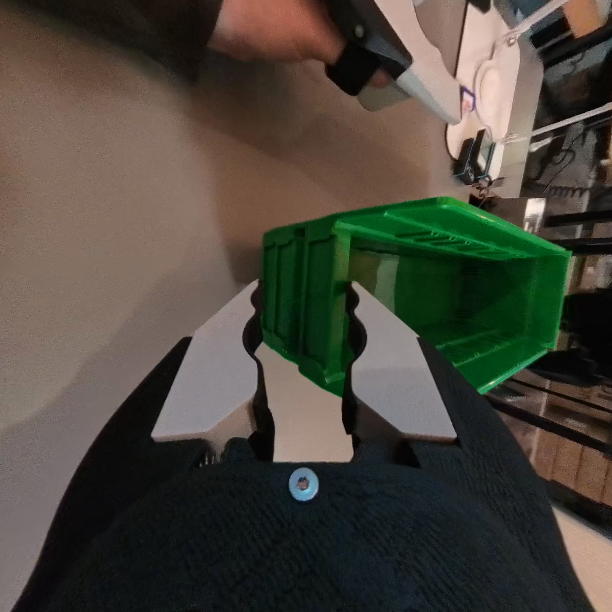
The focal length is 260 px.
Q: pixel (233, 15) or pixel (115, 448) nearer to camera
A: pixel (115, 448)
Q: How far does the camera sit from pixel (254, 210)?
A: roughly 24.3 centimetres
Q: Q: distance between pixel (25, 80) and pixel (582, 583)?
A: roughly 498.7 centimetres
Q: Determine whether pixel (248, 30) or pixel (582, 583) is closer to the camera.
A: pixel (248, 30)
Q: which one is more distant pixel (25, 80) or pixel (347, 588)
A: pixel (25, 80)
